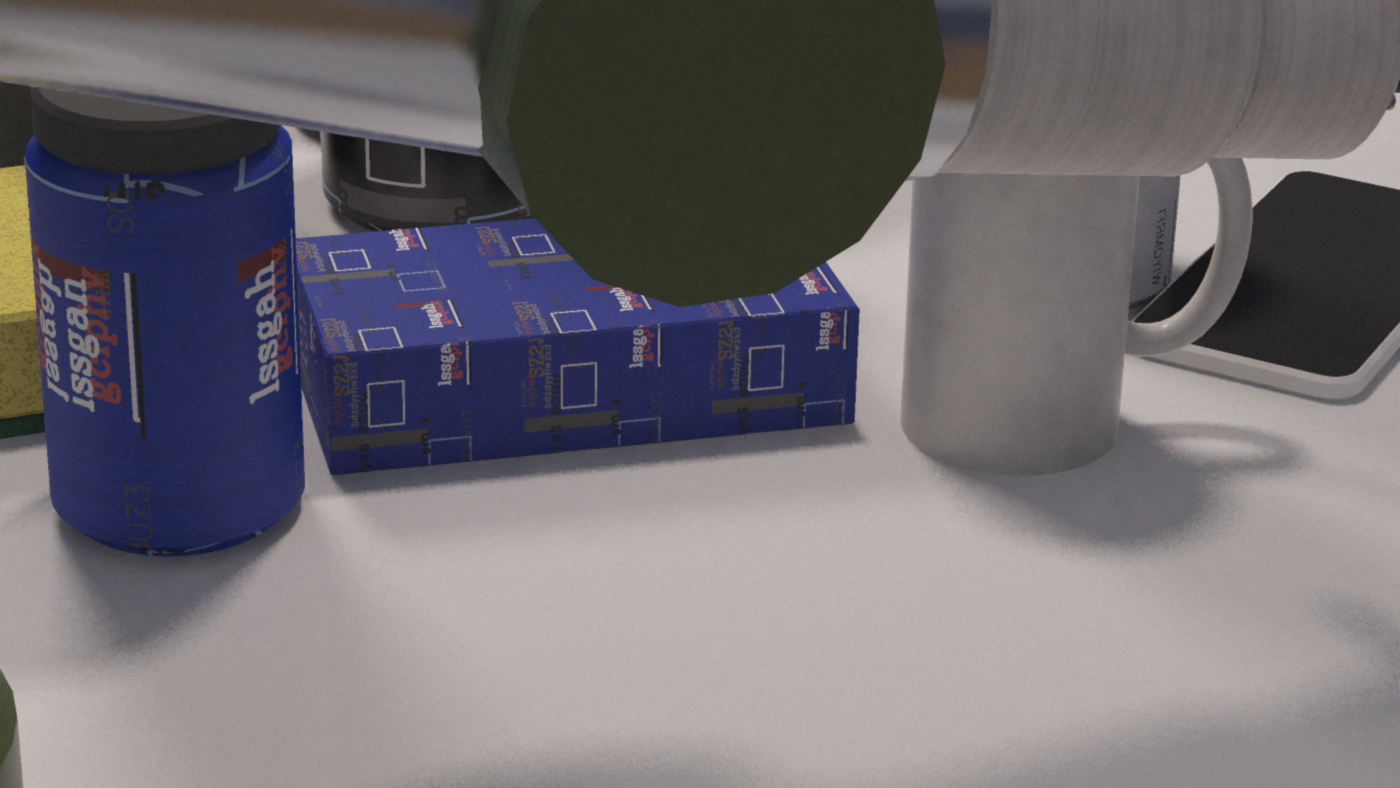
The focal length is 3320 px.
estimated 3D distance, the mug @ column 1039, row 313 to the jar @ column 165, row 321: 25 centimeters
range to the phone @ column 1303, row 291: 108 centimeters
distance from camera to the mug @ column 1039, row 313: 95 centimeters
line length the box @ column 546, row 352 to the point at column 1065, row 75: 24 centimeters
